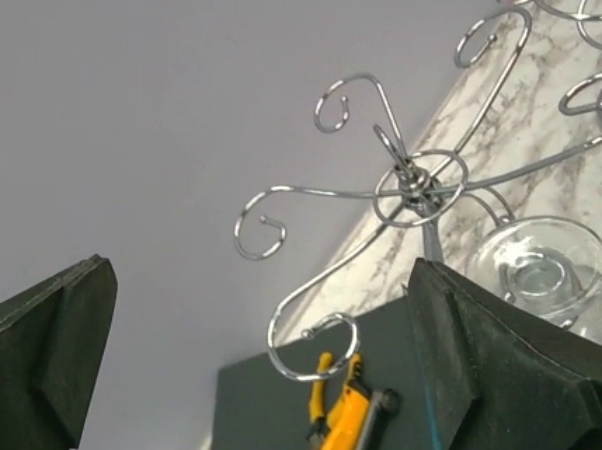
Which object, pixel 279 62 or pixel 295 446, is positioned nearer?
pixel 295 446

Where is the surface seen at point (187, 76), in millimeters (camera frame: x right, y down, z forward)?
(-133, -175, 635)

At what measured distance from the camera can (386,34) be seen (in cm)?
78.8

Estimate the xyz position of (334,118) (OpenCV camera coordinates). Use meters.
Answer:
(0.047, -0.150, 0.772)

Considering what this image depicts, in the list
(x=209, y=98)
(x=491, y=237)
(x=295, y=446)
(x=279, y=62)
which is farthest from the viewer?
(x=279, y=62)

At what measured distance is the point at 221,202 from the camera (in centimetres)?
69.9

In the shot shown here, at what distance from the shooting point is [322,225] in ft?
2.630

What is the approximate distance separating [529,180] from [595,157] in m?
0.076

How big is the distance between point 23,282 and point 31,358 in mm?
544

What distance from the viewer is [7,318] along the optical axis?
98 mm

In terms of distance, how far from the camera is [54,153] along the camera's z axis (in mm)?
572

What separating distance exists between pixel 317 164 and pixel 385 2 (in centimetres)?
25.3

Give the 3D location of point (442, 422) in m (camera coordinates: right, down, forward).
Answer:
(0.032, 0.044, 0.125)

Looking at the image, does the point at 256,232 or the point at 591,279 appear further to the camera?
the point at 256,232

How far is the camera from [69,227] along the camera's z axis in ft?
1.962

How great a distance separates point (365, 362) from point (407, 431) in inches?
3.72

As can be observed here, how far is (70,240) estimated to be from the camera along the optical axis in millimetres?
602

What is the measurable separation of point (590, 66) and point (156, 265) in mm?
622

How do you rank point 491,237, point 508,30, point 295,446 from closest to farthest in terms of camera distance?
1. point 491,237
2. point 295,446
3. point 508,30

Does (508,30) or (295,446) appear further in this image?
(508,30)

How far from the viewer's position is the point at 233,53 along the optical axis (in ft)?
2.169

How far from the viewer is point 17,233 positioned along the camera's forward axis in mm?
568

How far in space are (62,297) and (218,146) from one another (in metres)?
0.578
